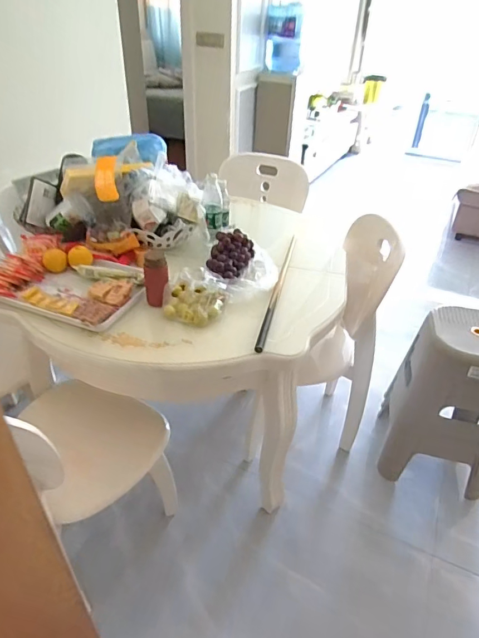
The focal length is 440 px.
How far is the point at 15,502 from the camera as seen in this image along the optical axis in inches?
22.63

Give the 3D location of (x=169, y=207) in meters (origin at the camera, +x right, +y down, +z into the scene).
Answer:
(-0.205, -0.324, 1.268)

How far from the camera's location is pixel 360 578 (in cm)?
129.3

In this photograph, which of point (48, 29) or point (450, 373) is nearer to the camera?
point (450, 373)

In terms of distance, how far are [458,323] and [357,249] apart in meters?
0.395

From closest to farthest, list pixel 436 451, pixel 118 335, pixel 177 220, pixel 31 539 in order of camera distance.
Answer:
pixel 31 539, pixel 118 335, pixel 177 220, pixel 436 451

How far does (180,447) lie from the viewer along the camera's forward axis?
162.3 centimetres

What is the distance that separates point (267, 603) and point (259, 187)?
153.7 centimetres

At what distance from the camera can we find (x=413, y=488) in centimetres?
153.2

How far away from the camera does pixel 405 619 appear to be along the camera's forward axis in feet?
4.022

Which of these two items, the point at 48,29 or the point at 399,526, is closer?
the point at 399,526

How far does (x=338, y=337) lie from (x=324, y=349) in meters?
0.081

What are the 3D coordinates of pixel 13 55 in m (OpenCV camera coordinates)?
(-0.818, -0.951, 1.578)

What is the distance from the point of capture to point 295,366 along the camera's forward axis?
3.573ft

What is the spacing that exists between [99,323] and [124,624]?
873 mm

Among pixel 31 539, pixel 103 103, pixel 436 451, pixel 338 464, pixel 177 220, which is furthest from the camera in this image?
pixel 103 103

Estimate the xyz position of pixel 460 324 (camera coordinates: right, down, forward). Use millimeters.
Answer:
(700, 17, 1385)

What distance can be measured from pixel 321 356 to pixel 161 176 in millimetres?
909

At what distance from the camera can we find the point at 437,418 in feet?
4.613

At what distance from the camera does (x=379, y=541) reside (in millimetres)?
1340

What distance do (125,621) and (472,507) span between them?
3.881 ft

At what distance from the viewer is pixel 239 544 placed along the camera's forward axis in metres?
1.408

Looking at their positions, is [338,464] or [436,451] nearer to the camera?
[436,451]
